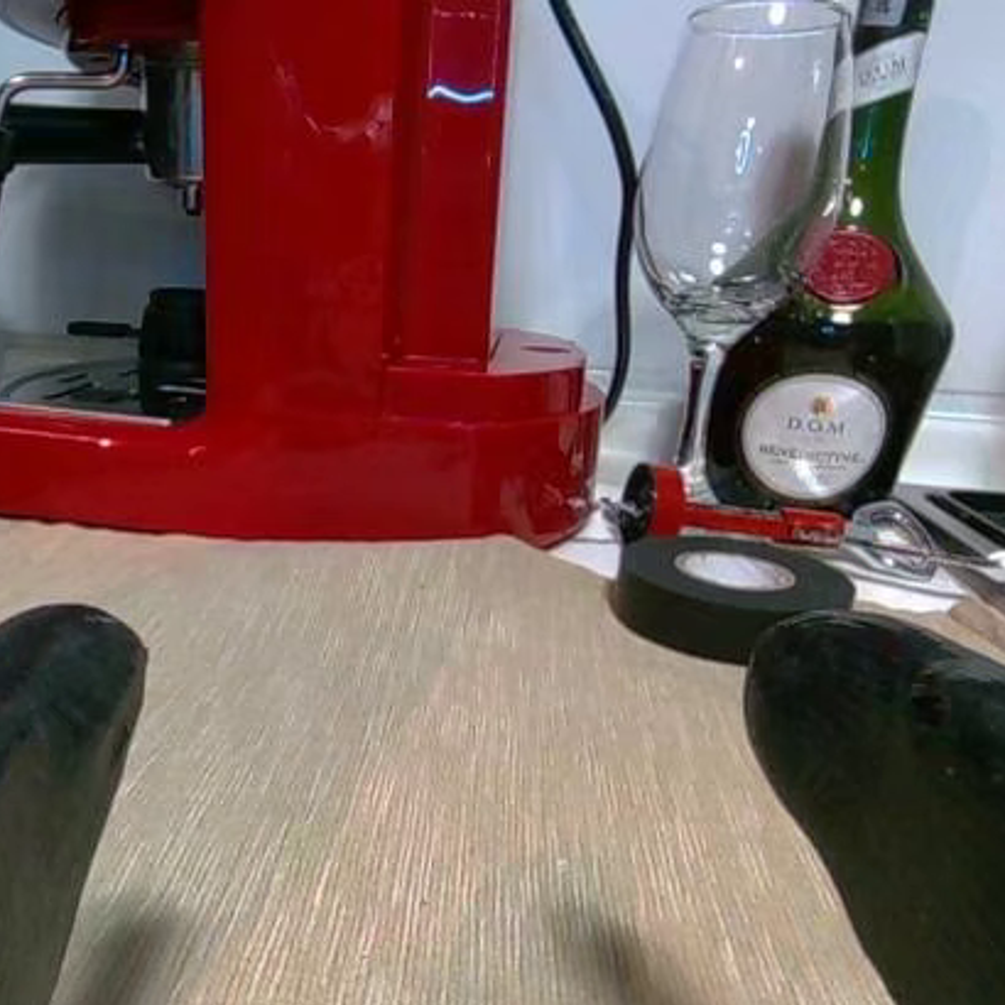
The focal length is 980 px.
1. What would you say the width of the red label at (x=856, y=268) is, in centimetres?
Something like 2.8 centimetres.
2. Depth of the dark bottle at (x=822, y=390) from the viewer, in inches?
15.4 inches, roughly.
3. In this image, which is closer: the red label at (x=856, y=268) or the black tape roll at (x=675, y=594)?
The black tape roll is nearer.
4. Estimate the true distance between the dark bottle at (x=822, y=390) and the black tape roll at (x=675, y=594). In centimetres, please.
Straight line: 16.6 centimetres.
